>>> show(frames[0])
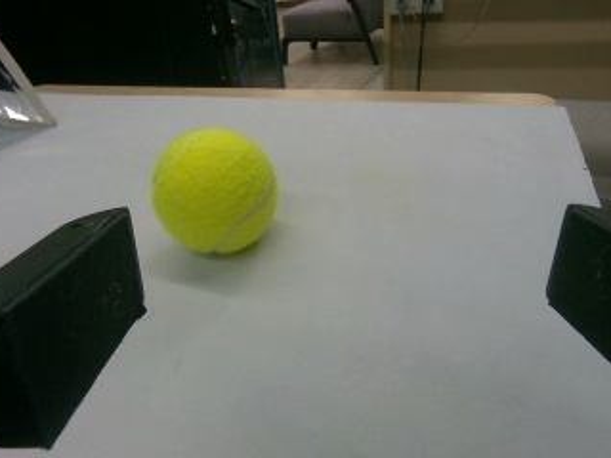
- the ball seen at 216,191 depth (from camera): 19.3 cm
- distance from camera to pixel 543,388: 14.3 cm
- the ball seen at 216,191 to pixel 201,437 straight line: 10.2 cm
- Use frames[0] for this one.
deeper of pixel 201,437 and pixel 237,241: Pixel 237,241
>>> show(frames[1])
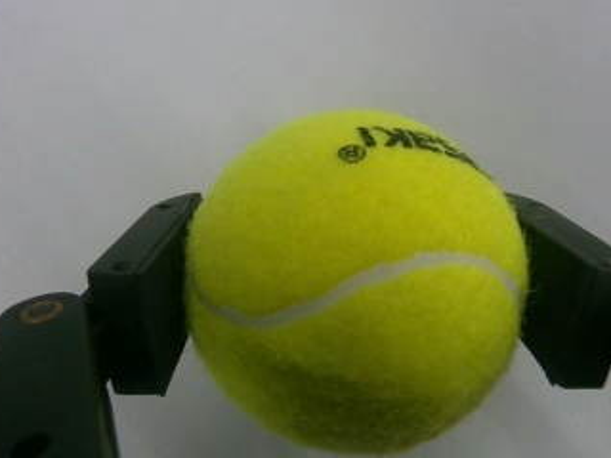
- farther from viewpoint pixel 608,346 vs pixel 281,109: Pixel 281,109
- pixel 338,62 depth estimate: 14.0 cm
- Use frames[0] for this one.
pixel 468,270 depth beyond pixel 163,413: 4.0 cm
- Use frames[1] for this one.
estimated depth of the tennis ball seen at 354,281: 6.0 cm
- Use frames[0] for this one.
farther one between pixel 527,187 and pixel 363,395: Pixel 527,187
